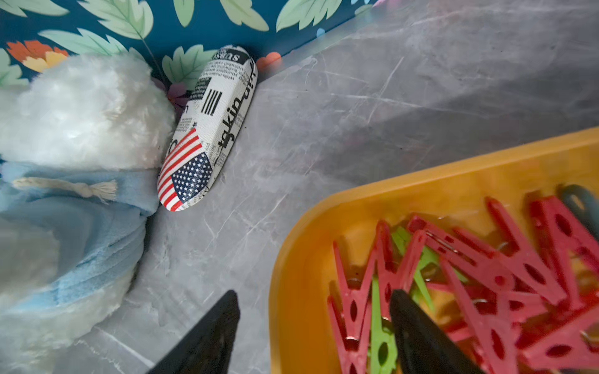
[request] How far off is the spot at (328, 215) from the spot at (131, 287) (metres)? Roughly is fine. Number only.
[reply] 0.23
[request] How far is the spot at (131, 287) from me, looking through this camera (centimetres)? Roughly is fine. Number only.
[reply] 22
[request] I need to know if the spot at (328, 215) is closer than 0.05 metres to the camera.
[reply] No
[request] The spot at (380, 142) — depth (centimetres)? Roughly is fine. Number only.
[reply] 18
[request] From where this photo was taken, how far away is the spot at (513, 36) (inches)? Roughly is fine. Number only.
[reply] 7
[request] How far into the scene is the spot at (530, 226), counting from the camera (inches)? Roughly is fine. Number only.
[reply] 5
